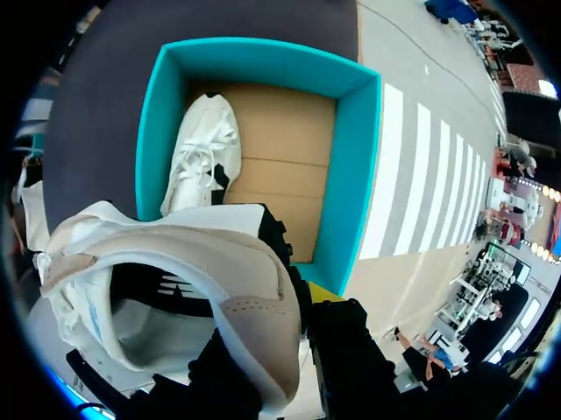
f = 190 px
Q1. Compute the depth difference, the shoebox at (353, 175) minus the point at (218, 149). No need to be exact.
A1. Around 4 cm, I think.

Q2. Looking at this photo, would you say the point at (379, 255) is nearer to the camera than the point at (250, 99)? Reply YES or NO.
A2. NO

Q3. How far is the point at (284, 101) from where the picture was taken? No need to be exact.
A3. Maybe 29 cm.

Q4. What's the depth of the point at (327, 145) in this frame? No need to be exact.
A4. 33 cm, roughly.

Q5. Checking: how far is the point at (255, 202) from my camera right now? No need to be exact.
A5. The camera is 34 cm from the point at (255, 202).

